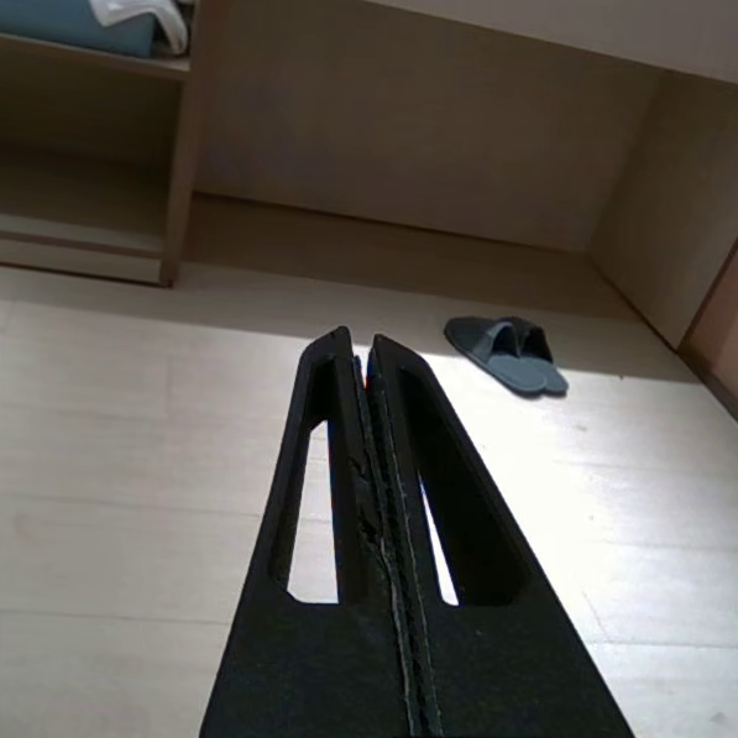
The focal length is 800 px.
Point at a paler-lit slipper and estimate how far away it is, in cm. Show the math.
Position in the image: (502, 345)
Edges: (469, 316), (567, 389)
Size in the image = sqrt((567 - 469)^2 + (389 - 316)^2) = 122 px
Actual size: about 25.2 cm
Depth = focal length * actual size / size in the image = 800 * 25.2 / 122 = 165.2 cm
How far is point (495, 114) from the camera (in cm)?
203.1
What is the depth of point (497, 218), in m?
2.20
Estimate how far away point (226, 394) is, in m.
1.36
